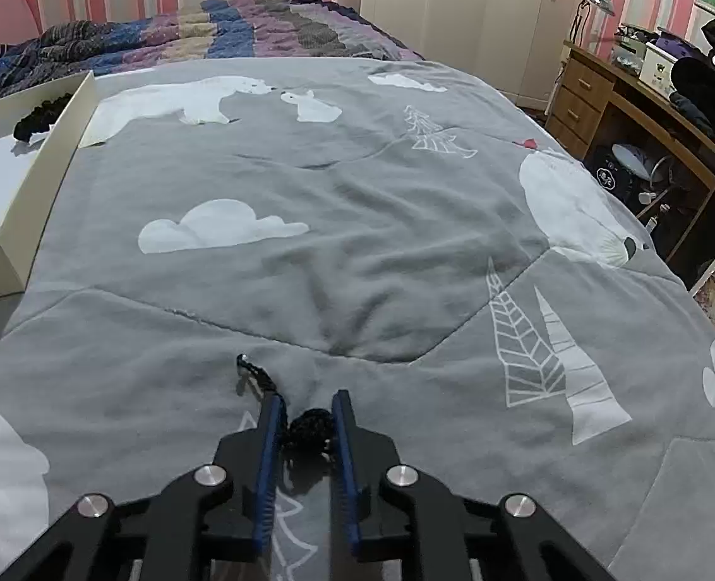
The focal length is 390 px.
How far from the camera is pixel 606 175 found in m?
1.72

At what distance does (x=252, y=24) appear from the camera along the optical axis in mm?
1317

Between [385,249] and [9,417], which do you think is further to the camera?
[385,249]

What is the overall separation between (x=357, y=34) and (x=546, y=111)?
187.8 cm

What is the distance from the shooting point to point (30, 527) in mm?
75

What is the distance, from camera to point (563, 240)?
21.7cm

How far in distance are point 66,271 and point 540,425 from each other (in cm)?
22.0

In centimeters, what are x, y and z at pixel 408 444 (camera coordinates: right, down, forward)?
(1.8, 5.2, 12.5)

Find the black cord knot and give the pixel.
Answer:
(309, 431)

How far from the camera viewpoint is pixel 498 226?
21.0 cm

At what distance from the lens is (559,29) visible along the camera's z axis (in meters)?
2.03

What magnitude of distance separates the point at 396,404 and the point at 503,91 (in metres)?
2.89

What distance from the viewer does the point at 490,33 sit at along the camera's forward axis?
2.04m

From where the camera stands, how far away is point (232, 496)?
7.0cm

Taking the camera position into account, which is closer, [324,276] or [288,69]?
[324,276]

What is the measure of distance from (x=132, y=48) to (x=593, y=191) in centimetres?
161.4

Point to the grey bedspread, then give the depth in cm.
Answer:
(302,239), 18.0 cm

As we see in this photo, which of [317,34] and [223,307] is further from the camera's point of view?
[317,34]

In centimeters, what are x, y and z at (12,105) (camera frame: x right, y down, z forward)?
(-30.7, -17.8, 21.9)
